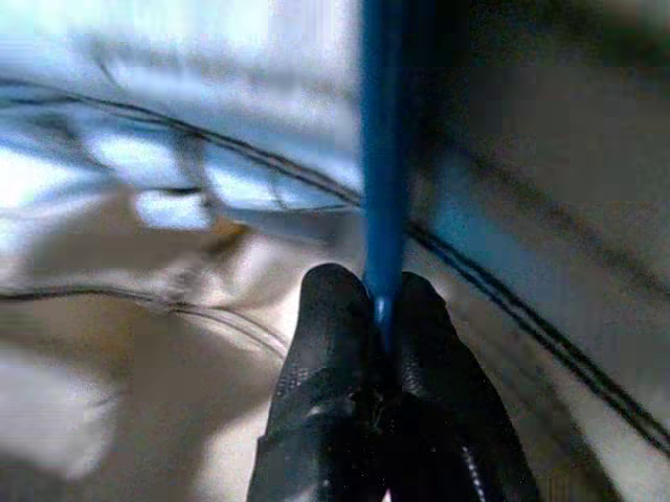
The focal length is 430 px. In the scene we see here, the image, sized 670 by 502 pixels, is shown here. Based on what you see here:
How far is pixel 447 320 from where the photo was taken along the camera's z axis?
76mm

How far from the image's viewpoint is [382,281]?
83 mm

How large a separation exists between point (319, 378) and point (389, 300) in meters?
0.025

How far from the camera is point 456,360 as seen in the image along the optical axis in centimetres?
6.7

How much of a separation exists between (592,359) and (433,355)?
32 millimetres

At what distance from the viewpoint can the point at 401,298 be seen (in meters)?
0.080

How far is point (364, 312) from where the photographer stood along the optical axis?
0.075m

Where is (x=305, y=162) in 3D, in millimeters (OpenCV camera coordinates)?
(-6, -17, 88)

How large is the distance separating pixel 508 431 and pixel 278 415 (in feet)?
0.109

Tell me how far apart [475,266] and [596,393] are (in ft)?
0.104

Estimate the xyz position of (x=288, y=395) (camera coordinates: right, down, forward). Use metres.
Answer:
(-0.007, 0.022, 0.063)

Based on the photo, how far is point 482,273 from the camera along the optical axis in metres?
0.088

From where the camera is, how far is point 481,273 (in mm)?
88

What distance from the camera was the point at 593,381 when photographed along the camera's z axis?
0.259ft
